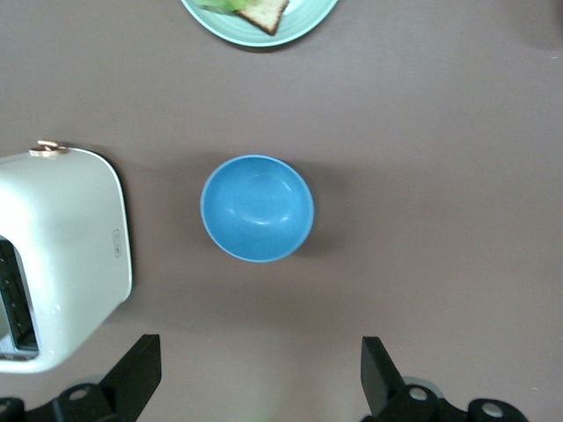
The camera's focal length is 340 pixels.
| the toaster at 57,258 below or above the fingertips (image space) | above |
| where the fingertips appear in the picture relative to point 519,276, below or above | below |
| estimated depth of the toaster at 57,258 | 33.1 cm |
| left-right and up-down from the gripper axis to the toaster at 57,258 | left: 21.2 cm and up: 0.4 cm |
